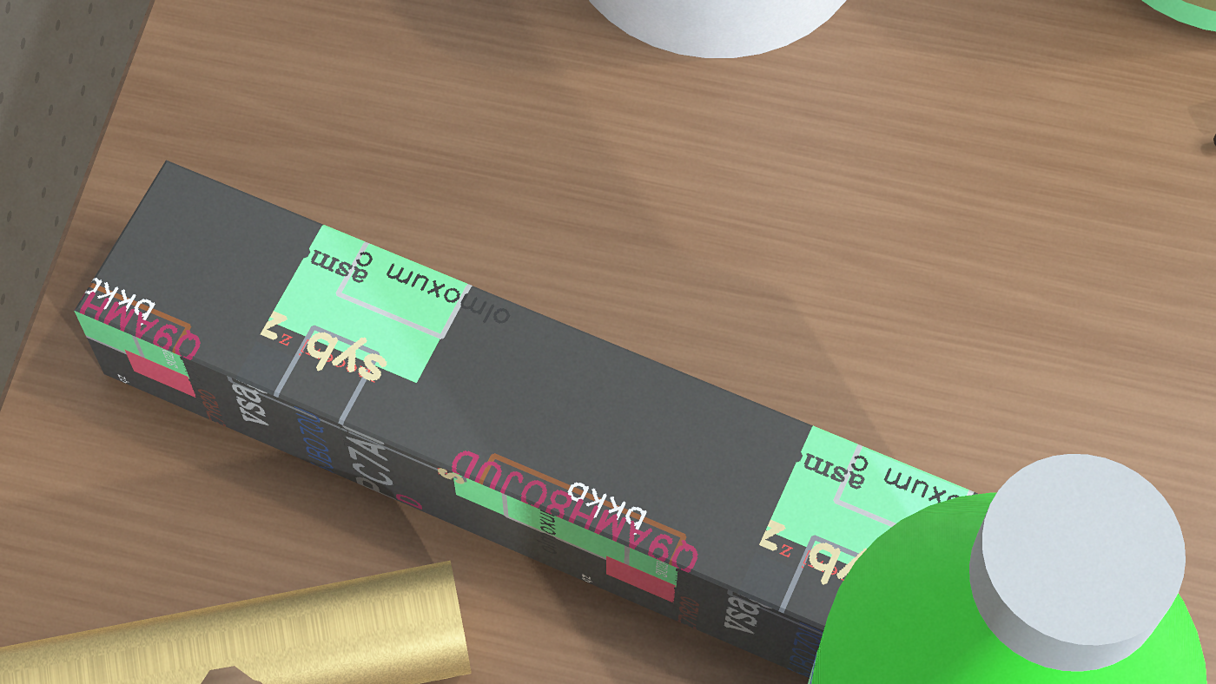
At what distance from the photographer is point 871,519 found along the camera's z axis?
524 mm

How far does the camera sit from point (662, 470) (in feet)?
1.735

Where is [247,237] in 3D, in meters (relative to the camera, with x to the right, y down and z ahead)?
(-0.086, -0.025, 0.554)

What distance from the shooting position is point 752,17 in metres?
0.604

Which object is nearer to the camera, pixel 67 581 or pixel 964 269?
pixel 67 581

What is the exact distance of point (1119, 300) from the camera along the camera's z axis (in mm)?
590

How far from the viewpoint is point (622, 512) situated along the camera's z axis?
1.721 feet

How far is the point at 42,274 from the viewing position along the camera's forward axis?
913 millimetres

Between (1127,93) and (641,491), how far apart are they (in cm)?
18.8

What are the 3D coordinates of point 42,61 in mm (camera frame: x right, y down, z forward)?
(-211, -105, 863)

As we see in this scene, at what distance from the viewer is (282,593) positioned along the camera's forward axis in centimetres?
53.6

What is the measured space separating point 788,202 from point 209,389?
15.7 centimetres

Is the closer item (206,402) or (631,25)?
(206,402)

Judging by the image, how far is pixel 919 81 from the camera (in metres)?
0.617

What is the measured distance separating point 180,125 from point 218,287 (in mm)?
80

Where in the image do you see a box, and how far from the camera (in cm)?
(493, 416), 53.4 cm

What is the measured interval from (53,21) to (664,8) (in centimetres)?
34.6
